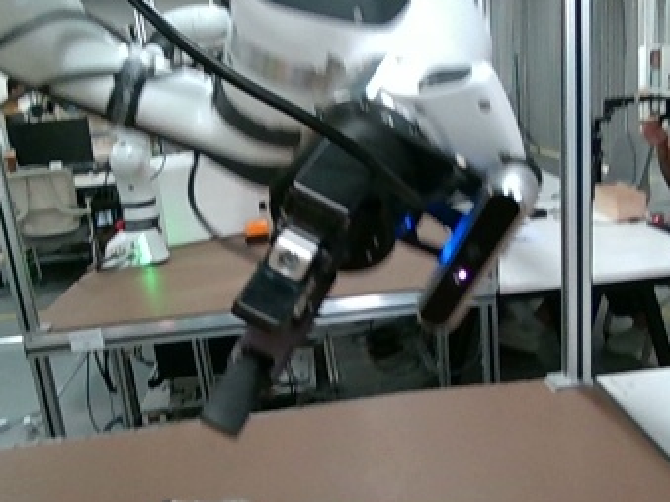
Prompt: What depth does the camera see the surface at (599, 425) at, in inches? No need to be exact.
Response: 44 in

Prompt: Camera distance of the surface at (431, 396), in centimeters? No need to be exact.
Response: 129 cm

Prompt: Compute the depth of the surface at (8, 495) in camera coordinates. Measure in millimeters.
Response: 1102 mm

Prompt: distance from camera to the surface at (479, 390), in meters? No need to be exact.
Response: 1.30 m

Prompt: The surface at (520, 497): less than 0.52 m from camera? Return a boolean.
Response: false

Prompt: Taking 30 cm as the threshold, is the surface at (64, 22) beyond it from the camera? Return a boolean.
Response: true

